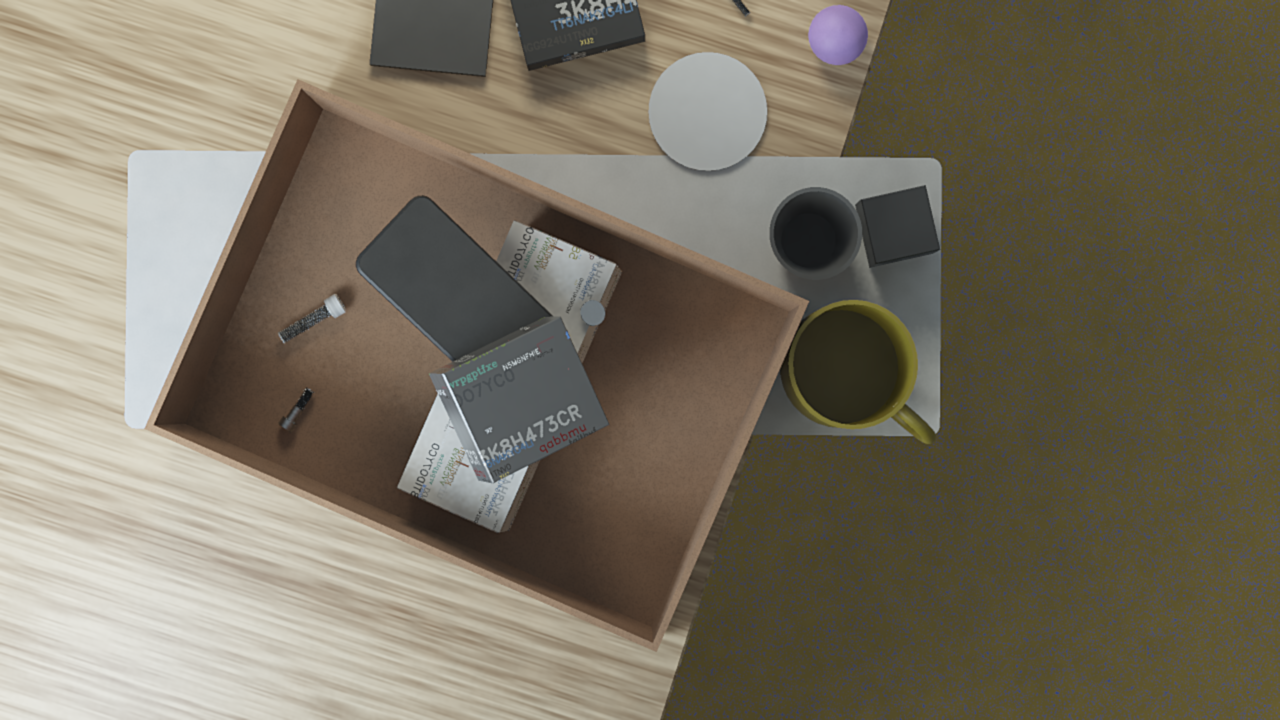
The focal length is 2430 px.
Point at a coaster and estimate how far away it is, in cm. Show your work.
Location: (707, 111)
Endpoints: (708, 52), (708, 170)
Apparent size = 170 - 52 = 118 px
Actual size ≈ 8.6 cm
Distance = focal length * actual size / apparent size = 2430 * 8.6 / 118 = 177.1 cm
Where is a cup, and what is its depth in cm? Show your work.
Location: (815, 233)
Endpoints: (769, 233), (861, 233)
Apparent size = 861 - 769 = 92 px
Actual size ≈ 6.7 cm
Distance = focal length * actual size / apparent size = 2430 * 6.7 / 92 = 177.0 cm
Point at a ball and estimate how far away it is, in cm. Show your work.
Location: (838, 35)
Endpoints: (809, 35), (867, 35)
Apparent size = 867 - 809 = 58 px
Actual size ≈ 4.1 cm
Distance = focal length * actual size / apparent size = 2430 * 4.1 / 58 = 171.8 cm
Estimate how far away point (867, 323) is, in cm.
176.9
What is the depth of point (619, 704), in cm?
176.8
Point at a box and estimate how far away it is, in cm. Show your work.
Location: (519, 399)
Endpoints: (455, 430), (583, 368)
Apparent size = sqrt((583 - 455)^2 + (430 - 368)^2) = 142 px
Actual size ≈ 9.6 cm
Distance = focal length * actual size / apparent size = 2430 * 9.6 / 142 = 164.3 cm
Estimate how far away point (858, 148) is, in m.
2.462
